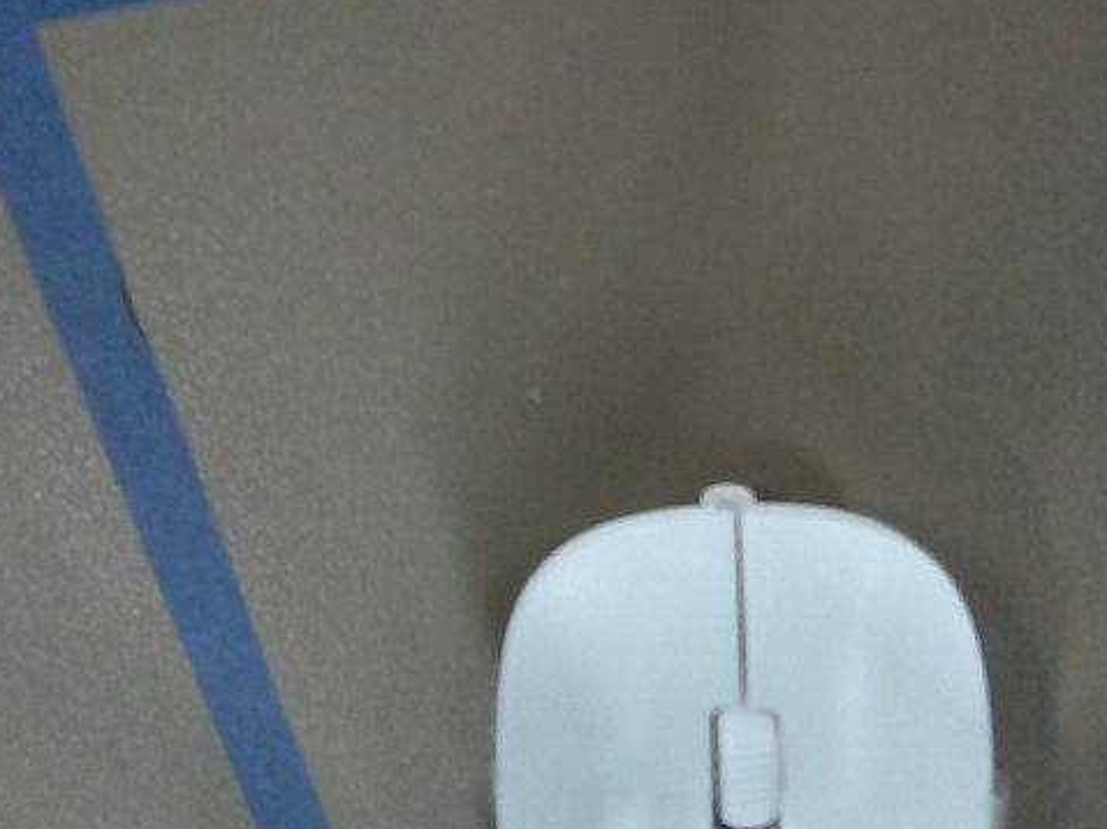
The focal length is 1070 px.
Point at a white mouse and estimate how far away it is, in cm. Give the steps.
Pixel: (746, 719)
Edges: (499, 709), (987, 709)
Size in the image = 987 - 499 = 488 px
True size ≈ 5.7 cm
Distance from the camera = focal length · true size / size in the image = 1070 · 5.7 / 488 = 12.5 cm
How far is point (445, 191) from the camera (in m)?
0.118
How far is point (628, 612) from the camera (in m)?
0.123
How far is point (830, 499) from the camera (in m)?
0.134
